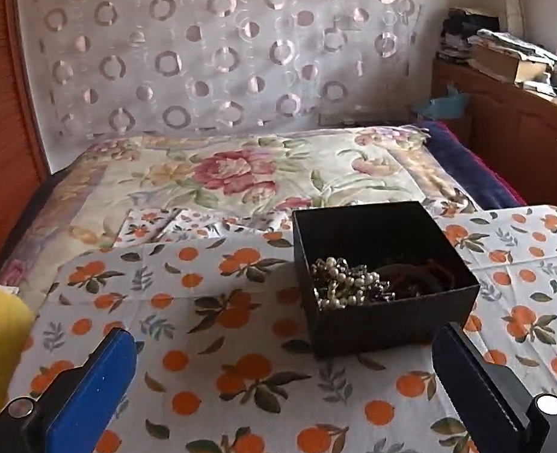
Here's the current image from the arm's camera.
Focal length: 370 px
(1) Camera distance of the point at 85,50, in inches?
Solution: 67.4 in
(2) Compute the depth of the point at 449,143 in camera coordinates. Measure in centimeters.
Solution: 128.7 cm
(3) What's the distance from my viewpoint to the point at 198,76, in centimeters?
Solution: 192.1 cm
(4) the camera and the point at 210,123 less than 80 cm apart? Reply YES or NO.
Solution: NO
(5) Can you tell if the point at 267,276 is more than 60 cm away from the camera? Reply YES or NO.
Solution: NO
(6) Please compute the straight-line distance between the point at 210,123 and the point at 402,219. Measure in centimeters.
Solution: 190.3 cm
